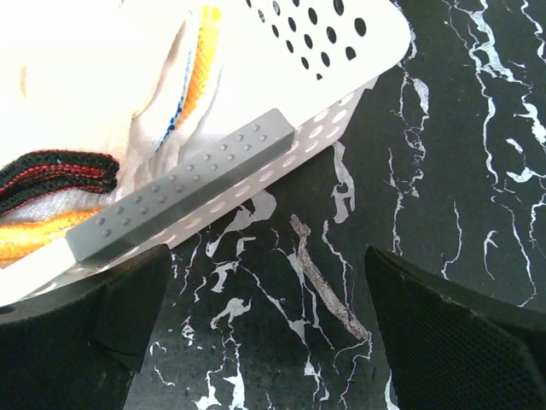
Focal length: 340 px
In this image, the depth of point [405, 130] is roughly 208mm.
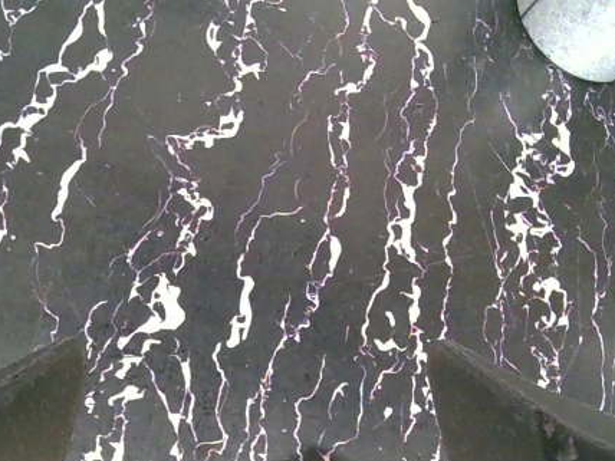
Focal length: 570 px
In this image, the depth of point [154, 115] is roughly 421mm.
